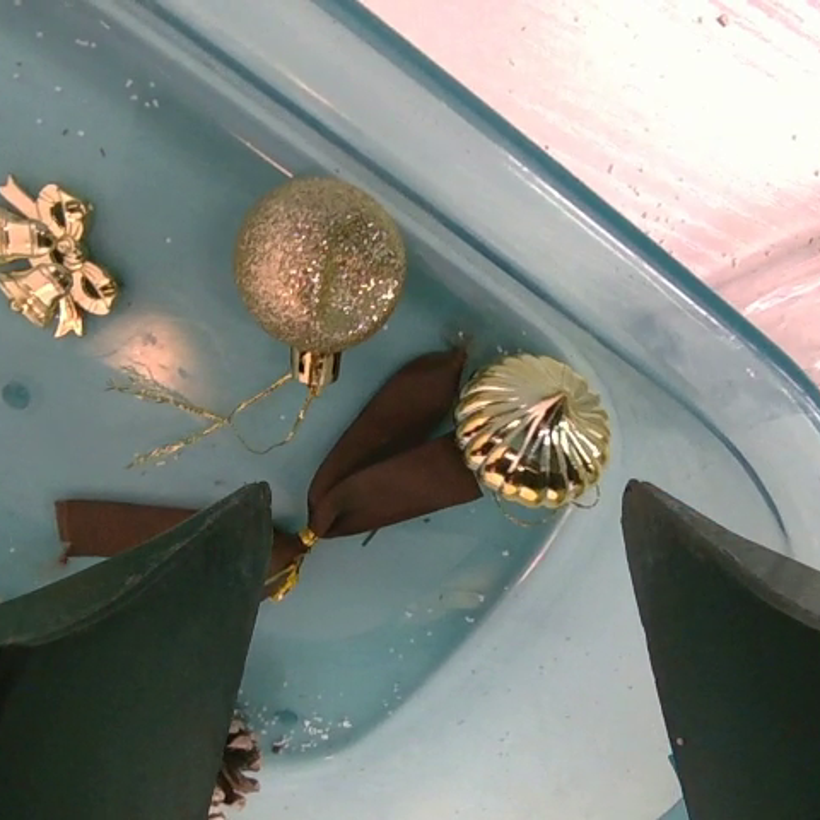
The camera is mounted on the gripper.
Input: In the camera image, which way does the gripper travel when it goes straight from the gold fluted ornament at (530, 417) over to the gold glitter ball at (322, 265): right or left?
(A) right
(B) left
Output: (B)
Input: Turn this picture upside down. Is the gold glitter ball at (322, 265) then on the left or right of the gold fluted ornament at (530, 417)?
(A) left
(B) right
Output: (B)
